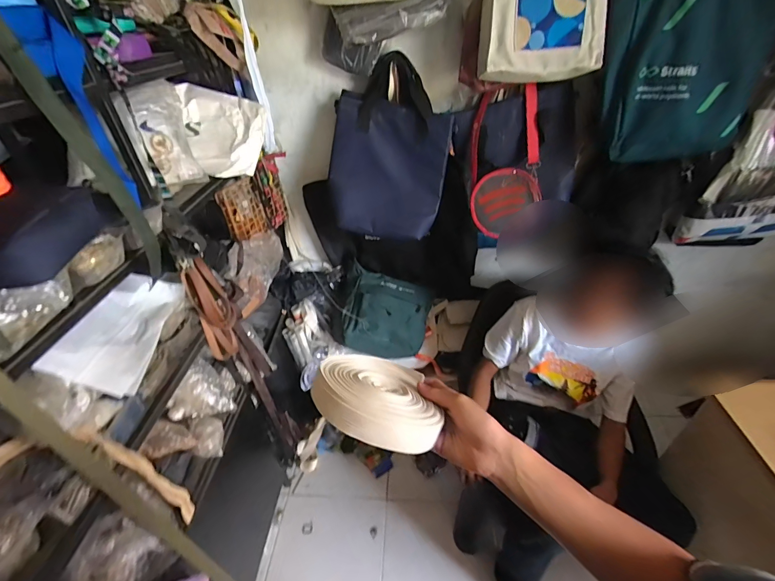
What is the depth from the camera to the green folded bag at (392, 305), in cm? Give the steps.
Edge pixels: (344, 282), (432, 303)
Physical span across the view ≈ 35.1 cm
Span in pixels = sqrt((432 - 344)^2 + (303 - 282)^2) = 90 px
Focal length ≈ 360 px
Depth = focal length * physical span / span in pixels = 360 * 35.1 / 90 = 140.4 cm
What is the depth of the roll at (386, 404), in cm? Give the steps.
Edge pixels: (314, 377), (443, 426)
Physical span across the view ≈ 15.7 cm
Span in pixels = sqrt((443 - 314)^2 + (426 - 377)^2) = 138 px
Depth = focal length * physical span / span in pixels = 360 * 15.7 / 138 = 41.0 cm
